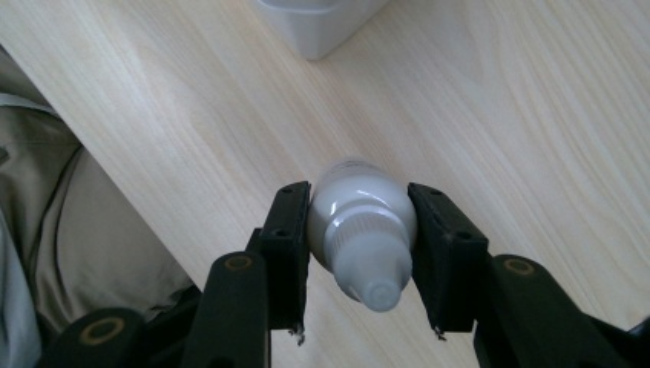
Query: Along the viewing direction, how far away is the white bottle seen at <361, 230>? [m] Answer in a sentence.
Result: The white bottle seen at <361, 230> sits about 0.08 m away.
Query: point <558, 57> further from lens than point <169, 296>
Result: No.
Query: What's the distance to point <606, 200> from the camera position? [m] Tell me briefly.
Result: 0.23 m, roughly.
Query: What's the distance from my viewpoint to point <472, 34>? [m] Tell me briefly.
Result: Depth: 0.22 m.
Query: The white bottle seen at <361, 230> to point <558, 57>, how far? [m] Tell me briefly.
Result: Just about 0.23 m.
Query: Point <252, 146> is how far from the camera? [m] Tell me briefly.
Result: Somewhere near 0.22 m.
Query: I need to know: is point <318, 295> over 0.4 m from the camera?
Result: No.
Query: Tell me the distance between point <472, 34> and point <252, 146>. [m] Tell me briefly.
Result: Just about 0.16 m.
